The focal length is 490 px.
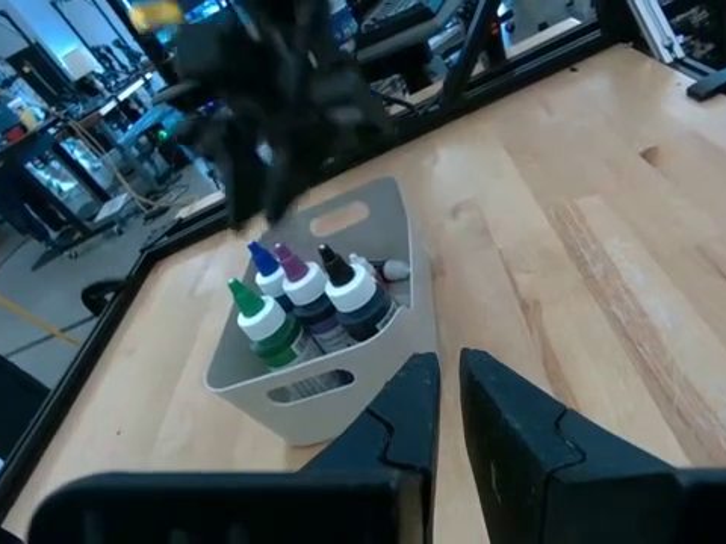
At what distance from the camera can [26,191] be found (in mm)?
4019

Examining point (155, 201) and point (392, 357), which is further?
point (155, 201)

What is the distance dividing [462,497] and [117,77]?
5036 mm

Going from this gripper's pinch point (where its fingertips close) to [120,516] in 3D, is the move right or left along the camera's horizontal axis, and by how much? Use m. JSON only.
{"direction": "left", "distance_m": 0.036}

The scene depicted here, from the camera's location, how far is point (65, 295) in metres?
3.540

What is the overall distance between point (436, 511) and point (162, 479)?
25.9 cm

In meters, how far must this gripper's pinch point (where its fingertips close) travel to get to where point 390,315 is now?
0.183

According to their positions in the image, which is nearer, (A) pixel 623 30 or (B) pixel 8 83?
(A) pixel 623 30

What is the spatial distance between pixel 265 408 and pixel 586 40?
1.927 feet

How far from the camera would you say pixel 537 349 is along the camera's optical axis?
0.309 metres

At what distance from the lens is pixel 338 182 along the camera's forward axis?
67.9cm

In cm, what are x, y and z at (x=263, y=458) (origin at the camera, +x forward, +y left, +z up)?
(35.7, 7.1, -13.5)

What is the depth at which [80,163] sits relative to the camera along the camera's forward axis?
4160mm

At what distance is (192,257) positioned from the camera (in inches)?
28.68

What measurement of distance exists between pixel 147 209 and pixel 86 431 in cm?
394.4

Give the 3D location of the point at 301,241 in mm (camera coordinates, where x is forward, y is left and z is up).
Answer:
(451, 55, 28)

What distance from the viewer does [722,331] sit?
25.6 centimetres

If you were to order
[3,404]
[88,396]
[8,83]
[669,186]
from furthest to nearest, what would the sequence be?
[8,83], [3,404], [88,396], [669,186]

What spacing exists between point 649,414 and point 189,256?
0.648 meters

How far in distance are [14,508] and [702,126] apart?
69.8 centimetres

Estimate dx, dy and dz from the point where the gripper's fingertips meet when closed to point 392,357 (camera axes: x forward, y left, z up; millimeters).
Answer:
(171, 1, -28)

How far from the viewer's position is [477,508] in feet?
0.830

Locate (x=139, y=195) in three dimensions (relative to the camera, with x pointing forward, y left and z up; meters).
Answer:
(4.195, 1.839, 0.632)

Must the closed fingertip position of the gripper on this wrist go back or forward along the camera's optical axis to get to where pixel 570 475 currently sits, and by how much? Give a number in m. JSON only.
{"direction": "back", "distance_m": 0.054}

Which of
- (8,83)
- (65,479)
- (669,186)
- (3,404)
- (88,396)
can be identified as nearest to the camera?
(669,186)

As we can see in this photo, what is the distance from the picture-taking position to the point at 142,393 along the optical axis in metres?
0.507

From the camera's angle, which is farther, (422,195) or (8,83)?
(8,83)
